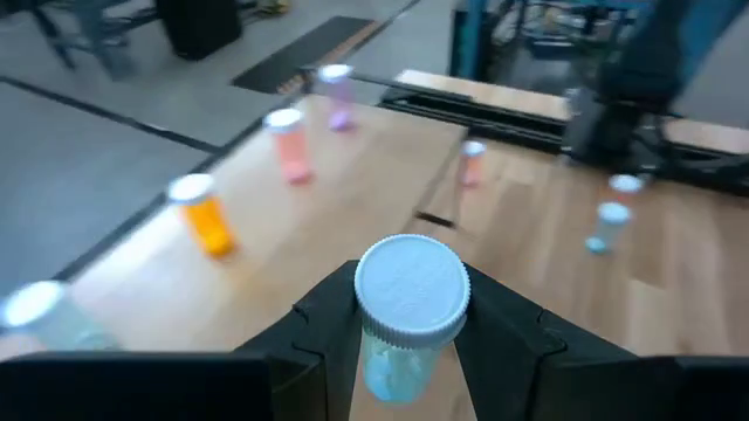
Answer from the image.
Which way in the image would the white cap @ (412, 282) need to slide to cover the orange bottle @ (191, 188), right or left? left
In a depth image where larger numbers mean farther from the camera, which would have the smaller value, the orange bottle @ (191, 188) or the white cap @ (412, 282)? the white cap
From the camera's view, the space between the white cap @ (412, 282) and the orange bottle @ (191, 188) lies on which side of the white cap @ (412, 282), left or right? left
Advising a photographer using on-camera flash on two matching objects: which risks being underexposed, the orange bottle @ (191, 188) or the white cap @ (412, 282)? the orange bottle
